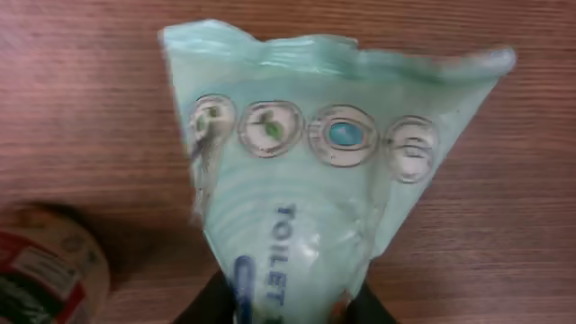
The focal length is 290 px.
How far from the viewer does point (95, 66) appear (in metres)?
0.122

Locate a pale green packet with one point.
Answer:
[333, 171]

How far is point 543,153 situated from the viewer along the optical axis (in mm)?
161

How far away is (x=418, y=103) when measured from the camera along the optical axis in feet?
0.472

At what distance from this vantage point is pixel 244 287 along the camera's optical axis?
70mm

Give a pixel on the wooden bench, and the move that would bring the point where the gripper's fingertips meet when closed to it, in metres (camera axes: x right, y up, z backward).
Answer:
(81, 135), offset (-0.090, 0.046, -0.032)

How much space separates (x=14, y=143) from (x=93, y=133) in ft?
0.106

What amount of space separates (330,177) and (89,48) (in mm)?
113

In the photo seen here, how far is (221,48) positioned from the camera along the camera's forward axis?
4.98 inches

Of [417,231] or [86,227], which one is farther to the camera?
[417,231]

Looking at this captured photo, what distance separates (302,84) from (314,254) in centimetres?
7.9

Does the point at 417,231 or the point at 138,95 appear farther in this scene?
the point at 417,231

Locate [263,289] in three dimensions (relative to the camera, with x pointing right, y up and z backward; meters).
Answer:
(-0.006, -0.030, -0.069)

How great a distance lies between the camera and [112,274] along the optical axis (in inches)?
5.71

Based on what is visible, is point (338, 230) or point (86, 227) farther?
point (86, 227)

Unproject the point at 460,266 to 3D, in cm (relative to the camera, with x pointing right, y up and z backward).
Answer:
(10.3, -6.2, -17.3)

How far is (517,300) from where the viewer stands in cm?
18.7

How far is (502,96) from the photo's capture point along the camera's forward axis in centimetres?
15.0
